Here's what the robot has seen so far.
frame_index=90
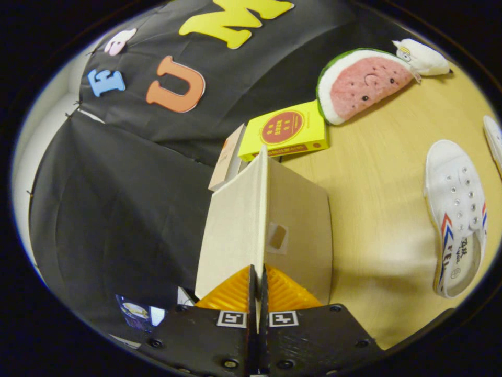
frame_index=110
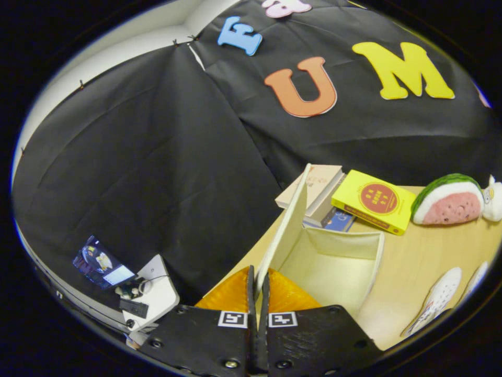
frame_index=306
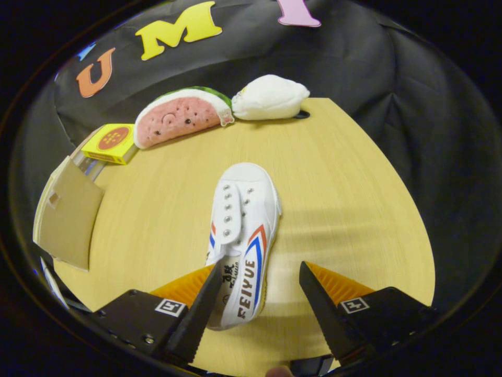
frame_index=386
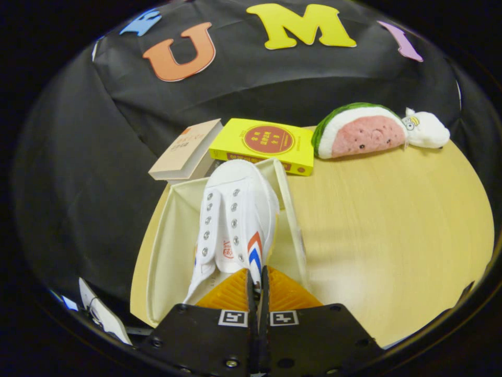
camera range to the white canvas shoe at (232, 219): 15.1 cm
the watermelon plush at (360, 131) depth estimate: 32.1 cm
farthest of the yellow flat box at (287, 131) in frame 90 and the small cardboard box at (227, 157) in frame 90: the small cardboard box
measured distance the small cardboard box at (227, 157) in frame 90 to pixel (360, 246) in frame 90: 51.7 cm
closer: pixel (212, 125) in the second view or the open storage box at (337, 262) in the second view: the open storage box at (337, 262) in the second view
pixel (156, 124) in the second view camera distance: 71.5 cm
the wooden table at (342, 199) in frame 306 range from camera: 21.5 cm
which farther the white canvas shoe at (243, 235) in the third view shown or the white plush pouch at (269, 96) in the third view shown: the white plush pouch
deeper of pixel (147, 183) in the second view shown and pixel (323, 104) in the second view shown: pixel (147, 183) in the second view shown
